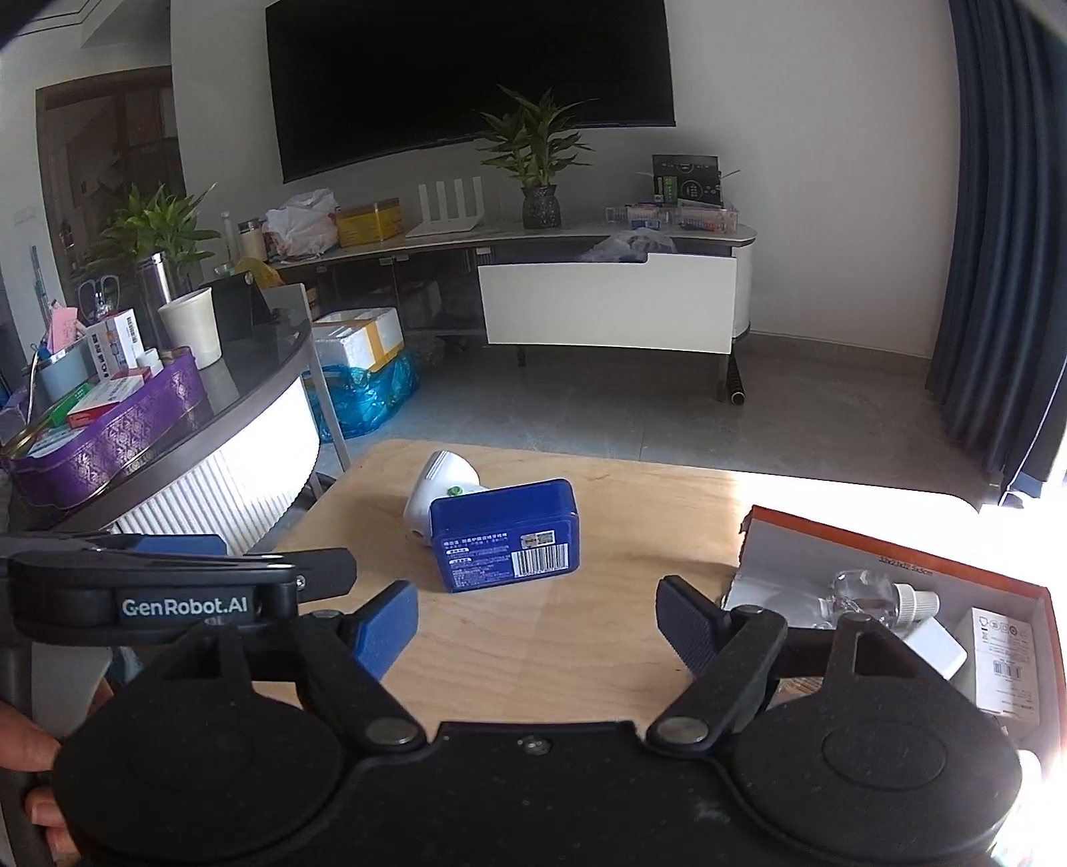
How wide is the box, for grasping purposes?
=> 8.9 centimeters
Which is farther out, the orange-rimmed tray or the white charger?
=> the orange-rimmed tray
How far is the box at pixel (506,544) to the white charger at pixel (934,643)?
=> 26.8 centimeters
